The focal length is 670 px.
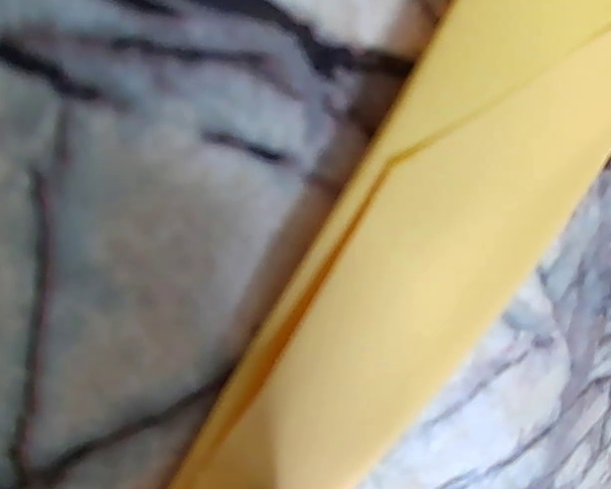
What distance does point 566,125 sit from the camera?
0.106m

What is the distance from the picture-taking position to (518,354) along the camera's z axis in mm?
133

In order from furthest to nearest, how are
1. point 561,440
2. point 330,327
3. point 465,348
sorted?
1. point 561,440
2. point 465,348
3. point 330,327

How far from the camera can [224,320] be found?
0.245 ft

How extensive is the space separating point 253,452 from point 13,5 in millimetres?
64

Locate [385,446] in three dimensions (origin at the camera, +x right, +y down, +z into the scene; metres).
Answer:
(0.014, 0.035, 0.110)

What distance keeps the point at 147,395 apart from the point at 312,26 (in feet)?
0.144

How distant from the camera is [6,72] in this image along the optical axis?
48 mm

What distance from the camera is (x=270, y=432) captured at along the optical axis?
0.087m

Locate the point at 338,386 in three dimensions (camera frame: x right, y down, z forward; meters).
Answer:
(0.005, 0.020, 0.092)

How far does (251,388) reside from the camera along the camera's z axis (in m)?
0.081

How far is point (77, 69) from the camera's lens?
5.2 cm

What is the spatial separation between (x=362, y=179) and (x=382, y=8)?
2.0cm

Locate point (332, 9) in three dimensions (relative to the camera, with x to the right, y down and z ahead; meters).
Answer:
(0.003, -0.025, 0.067)

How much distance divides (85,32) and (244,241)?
0.029 meters

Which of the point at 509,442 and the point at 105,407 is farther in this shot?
the point at 509,442

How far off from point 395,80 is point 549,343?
0.091m

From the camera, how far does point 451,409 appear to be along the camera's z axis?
122 mm

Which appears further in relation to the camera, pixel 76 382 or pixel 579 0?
pixel 579 0

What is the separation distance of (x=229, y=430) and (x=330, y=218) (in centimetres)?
2.9

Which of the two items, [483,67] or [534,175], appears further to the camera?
[534,175]

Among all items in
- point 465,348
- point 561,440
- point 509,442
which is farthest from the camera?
point 561,440

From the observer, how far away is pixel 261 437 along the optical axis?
86 mm
